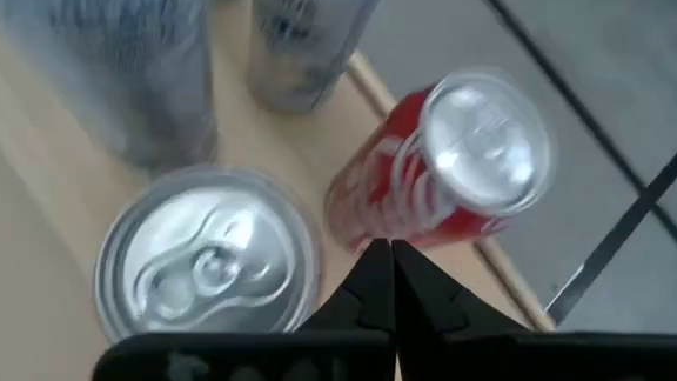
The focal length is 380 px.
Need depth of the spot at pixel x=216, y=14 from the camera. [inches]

9.8 inches

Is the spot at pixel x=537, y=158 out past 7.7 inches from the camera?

Nope

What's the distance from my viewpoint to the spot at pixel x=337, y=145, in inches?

9.8 inches

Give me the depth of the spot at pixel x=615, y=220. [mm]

1438 millimetres

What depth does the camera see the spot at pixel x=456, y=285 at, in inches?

3.0 inches

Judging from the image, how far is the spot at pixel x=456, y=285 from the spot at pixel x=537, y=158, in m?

0.085 metres

